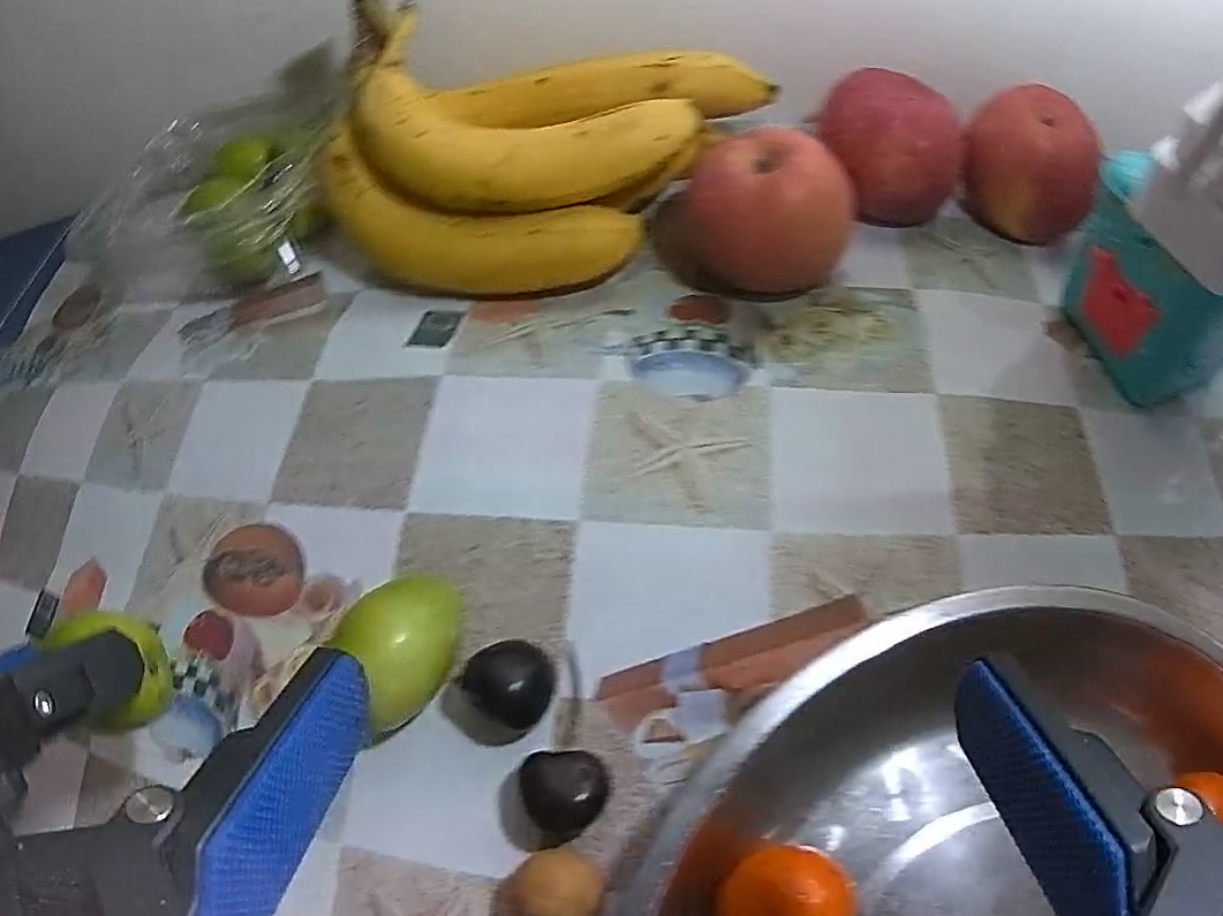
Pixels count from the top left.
> Estimate depth: the teal box at (1155, 331).
22.9 centimetres
> How far should the jaws open to grab the small dark fruit at (508, 679)?
2.8 centimetres
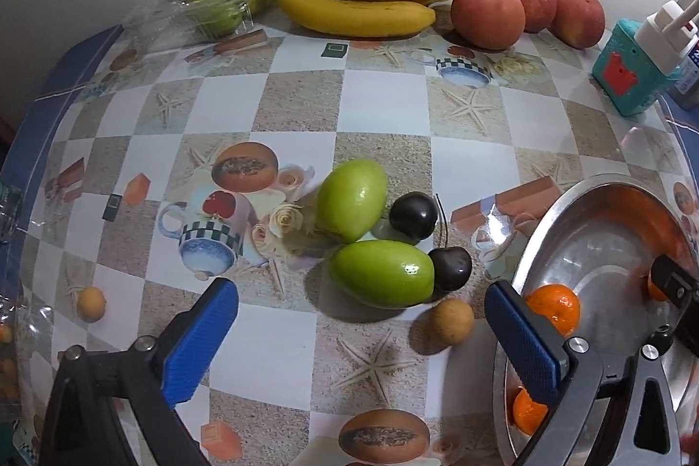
> Estimate depth: the small yellow fruit at (451, 318).
14.1 centimetres
> How far should the jaws open to grab the green fruit at (387, 275)?
3.6 centimetres
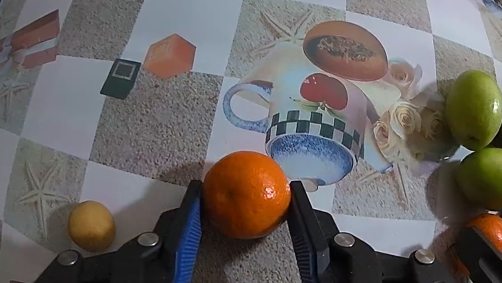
> Estimate depth: the small tan round fruit at (90, 225).
10.7 centimetres
> How far should the jaws open to grab the tangerine at (246, 188)?
3.5 centimetres
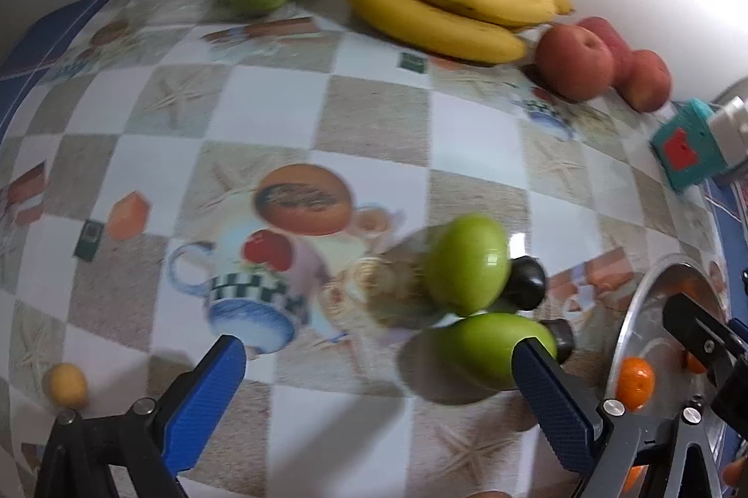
> Estimate depth: the green fruit at (465, 263).
13.1 centimetres
